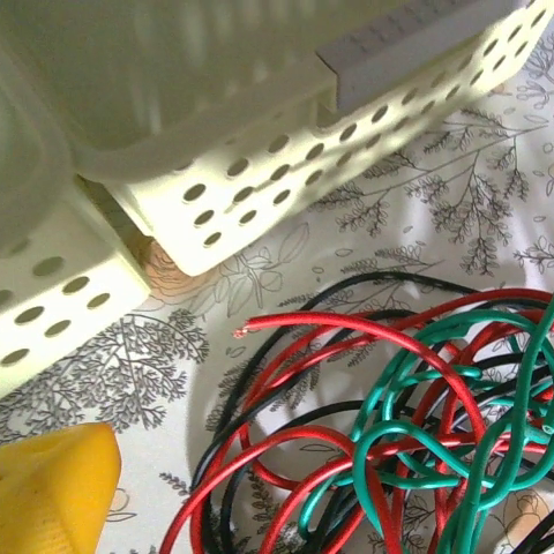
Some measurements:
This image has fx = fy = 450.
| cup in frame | No |
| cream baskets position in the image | (304, 173) |
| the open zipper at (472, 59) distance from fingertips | Can't see any open zipper |
